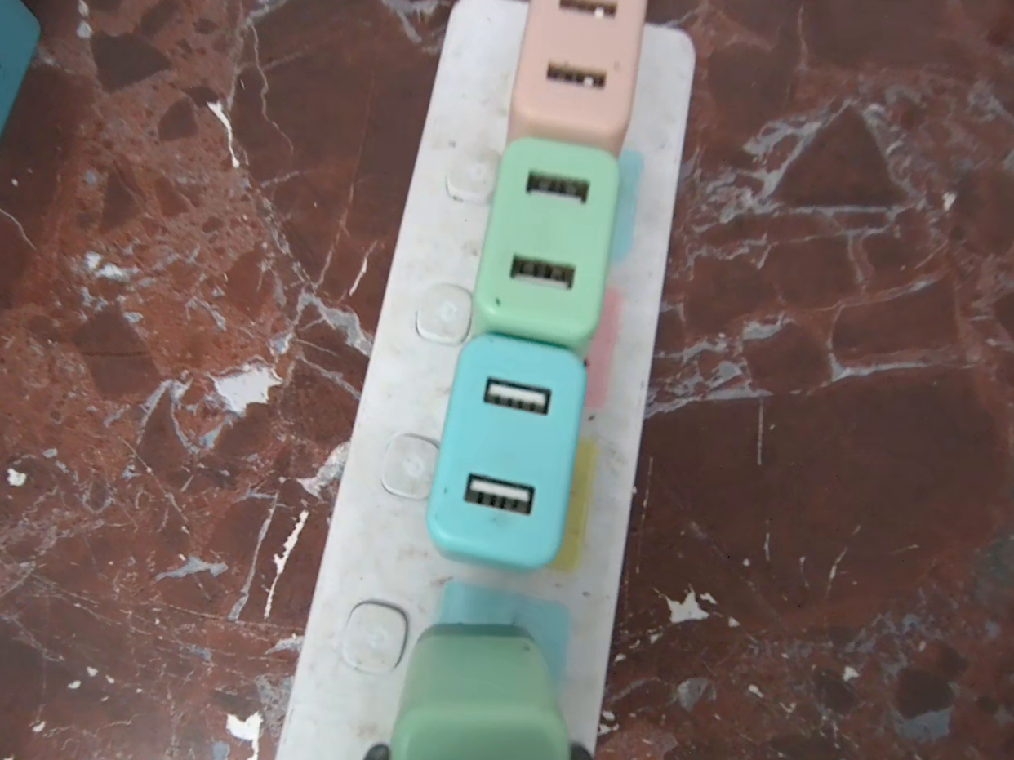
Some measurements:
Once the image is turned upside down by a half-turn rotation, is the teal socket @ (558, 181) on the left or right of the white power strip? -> left
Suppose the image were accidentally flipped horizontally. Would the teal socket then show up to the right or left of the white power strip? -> left
